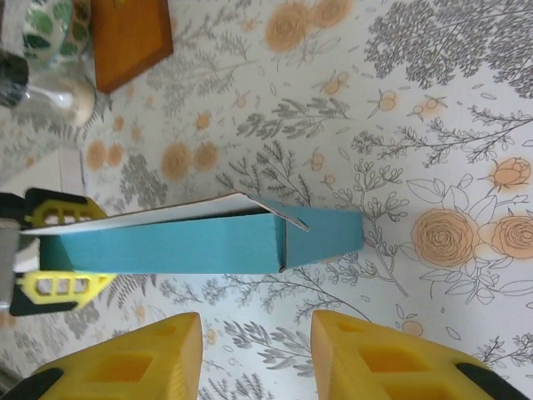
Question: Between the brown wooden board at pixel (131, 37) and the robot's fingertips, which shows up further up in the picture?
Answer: the brown wooden board at pixel (131, 37)

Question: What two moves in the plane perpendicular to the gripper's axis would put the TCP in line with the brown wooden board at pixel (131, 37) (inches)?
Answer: left by 5.5 inches, up by 2.7 inches

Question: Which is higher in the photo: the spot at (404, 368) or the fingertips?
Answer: the fingertips

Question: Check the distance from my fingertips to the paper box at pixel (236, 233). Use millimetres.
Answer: approximately 67 millimetres

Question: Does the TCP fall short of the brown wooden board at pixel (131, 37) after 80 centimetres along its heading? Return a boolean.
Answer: false

